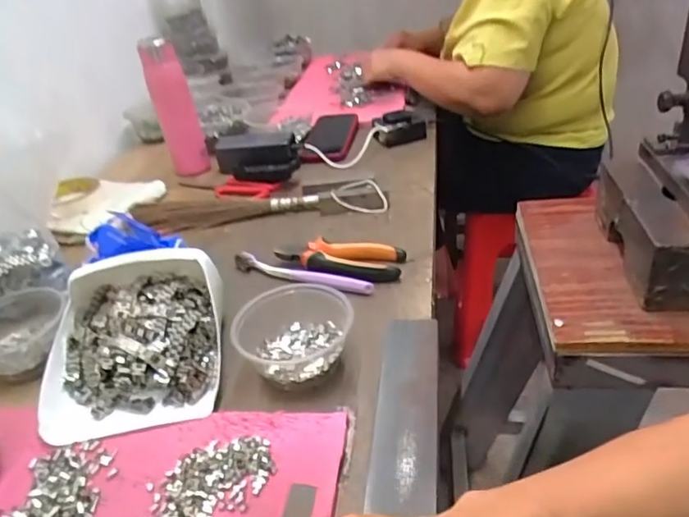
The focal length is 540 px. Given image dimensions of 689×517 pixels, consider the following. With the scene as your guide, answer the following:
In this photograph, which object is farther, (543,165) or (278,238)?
(543,165)

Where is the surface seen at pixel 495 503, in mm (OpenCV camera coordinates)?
(89, 145, 317)

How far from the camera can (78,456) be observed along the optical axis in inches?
16.72

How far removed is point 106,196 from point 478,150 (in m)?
0.724

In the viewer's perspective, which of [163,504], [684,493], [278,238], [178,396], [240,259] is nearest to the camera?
[684,493]

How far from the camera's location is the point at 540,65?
38.42 inches

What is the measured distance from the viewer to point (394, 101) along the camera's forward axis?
1.084 metres

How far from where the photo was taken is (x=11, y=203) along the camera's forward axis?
2.099 feet

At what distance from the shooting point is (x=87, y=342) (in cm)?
50.0

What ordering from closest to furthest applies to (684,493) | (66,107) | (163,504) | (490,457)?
(684,493)
(163,504)
(66,107)
(490,457)

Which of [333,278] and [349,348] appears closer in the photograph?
[349,348]

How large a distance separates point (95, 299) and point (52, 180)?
0.263m

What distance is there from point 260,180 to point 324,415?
1.550 ft

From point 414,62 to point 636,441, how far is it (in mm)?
878

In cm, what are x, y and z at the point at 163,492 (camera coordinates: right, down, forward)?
(-13.1, 16.9, 38.8)

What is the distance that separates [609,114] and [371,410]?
3.050ft

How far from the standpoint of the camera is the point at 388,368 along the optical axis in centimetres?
47.4

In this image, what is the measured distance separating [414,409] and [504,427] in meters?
0.718

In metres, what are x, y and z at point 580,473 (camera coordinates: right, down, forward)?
(0.145, 0.132, 0.331)

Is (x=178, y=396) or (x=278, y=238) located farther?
(x=278, y=238)

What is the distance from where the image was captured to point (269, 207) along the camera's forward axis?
750mm

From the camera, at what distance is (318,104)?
1067 mm

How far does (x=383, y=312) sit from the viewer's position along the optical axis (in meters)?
0.548
